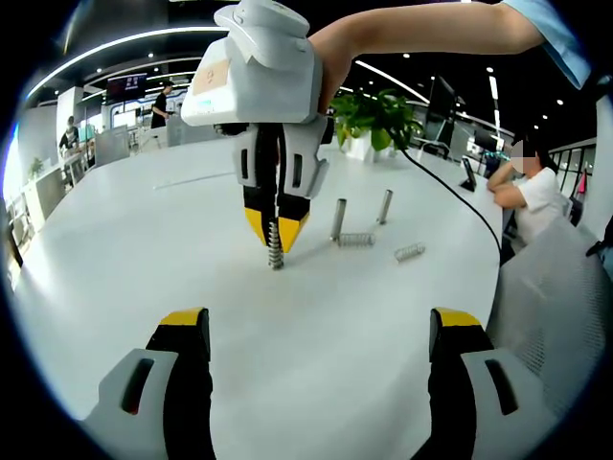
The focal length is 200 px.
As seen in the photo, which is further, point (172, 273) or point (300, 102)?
point (172, 273)

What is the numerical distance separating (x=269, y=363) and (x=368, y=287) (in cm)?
12.6

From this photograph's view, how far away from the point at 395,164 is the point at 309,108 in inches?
31.71

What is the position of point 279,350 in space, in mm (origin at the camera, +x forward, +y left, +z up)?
(135, 28, -98)

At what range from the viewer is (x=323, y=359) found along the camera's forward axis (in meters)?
0.131

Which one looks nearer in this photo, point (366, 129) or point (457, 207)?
point (457, 207)

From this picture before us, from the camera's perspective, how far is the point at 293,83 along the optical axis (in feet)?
0.287

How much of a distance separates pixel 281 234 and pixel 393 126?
641mm

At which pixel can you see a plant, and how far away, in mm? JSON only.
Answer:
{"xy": [378, 115], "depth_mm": 593}

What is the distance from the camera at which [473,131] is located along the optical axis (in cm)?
368.4

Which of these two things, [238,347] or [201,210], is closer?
[238,347]

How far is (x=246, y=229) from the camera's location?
0.270 meters

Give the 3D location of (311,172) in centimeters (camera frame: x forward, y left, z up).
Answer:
(14.5, 0.2, 3.7)

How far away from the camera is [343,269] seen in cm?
22.4

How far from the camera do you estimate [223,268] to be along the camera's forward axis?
202mm

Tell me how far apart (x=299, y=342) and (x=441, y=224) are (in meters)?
0.356

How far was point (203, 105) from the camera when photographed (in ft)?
0.246

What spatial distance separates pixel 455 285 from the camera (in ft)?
0.688
